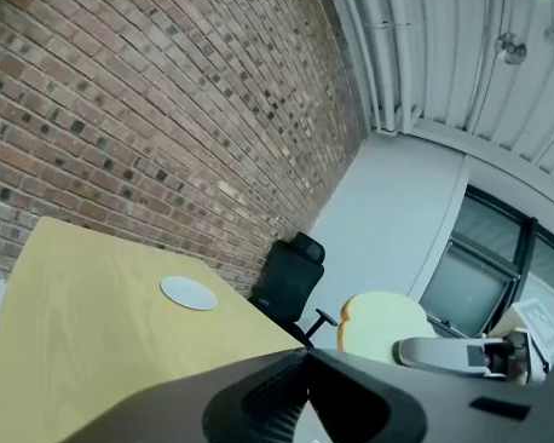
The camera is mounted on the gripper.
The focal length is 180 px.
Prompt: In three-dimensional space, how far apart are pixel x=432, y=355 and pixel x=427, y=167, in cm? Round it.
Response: It's about 214 cm.

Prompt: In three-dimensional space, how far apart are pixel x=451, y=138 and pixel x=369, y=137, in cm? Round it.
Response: It's about 94 cm.

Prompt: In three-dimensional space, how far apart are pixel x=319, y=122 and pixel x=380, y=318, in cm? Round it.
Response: It's about 151 cm.

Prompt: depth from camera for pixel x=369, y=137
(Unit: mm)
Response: Depth: 2011 mm.

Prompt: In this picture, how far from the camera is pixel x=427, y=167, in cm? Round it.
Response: Somewhere near 153 cm.

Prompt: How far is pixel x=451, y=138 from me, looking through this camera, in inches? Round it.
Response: Maybe 55 in.

